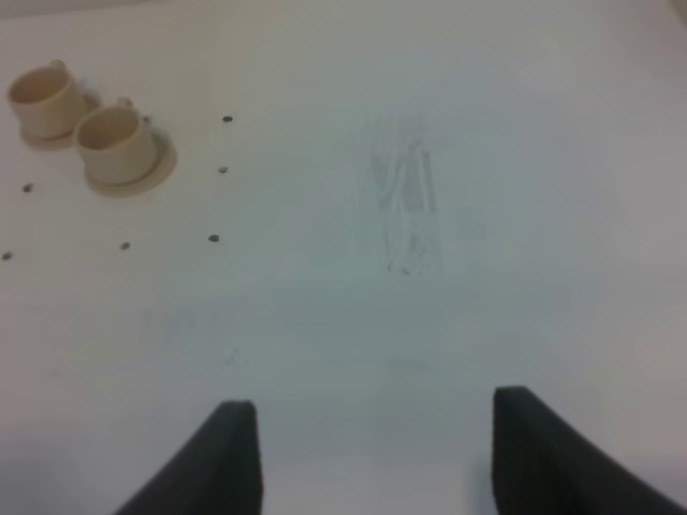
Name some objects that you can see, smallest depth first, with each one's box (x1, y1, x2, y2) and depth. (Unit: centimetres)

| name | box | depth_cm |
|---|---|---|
| beige cup | [74, 99, 160, 186] | 53.9 |
| beige cup | [8, 60, 87, 139] | 54.5 |
| beige saucer | [85, 129, 177, 197] | 54.7 |
| beige saucer | [20, 93, 100, 151] | 60.8 |

